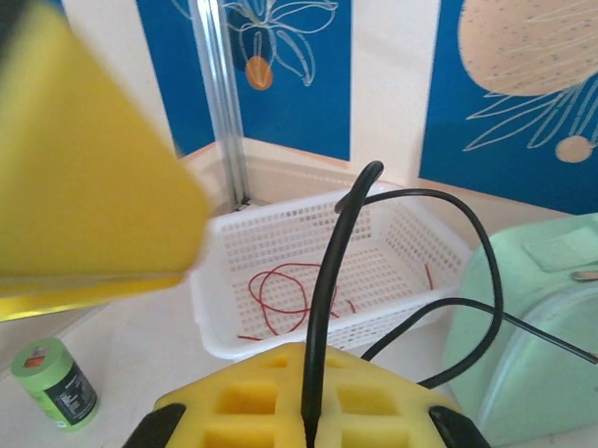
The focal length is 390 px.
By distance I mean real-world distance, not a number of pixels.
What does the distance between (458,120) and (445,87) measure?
0.048 meters

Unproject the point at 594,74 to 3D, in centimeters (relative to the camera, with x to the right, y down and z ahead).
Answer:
(32.8, -16.6, 42.3)

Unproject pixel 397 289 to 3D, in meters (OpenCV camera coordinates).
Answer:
(0.148, 0.099, 0.580)

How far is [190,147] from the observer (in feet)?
2.438

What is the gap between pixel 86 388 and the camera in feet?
1.435

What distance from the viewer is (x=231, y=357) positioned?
38.6 centimetres

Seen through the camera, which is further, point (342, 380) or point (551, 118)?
point (551, 118)

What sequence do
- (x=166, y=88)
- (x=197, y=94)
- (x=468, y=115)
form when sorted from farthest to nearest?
1. (x=197, y=94)
2. (x=166, y=88)
3. (x=468, y=115)

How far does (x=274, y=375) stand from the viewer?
0.243 ft

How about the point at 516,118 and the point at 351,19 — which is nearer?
the point at 516,118

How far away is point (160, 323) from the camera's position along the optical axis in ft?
1.848

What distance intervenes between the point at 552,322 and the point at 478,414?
138 millimetres

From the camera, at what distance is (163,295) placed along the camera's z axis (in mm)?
611

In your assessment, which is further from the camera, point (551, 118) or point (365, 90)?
point (365, 90)

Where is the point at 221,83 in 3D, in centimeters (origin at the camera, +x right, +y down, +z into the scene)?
(-14.7, -26.6, 73.2)

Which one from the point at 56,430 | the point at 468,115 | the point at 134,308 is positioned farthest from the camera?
the point at 134,308

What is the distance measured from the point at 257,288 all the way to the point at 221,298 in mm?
70

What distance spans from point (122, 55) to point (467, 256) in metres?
0.575

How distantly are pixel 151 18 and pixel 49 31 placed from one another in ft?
2.193

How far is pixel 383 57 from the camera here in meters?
0.550

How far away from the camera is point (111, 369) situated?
50.4 cm

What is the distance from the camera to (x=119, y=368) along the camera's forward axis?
50.4cm

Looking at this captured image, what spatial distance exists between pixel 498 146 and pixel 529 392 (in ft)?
1.068
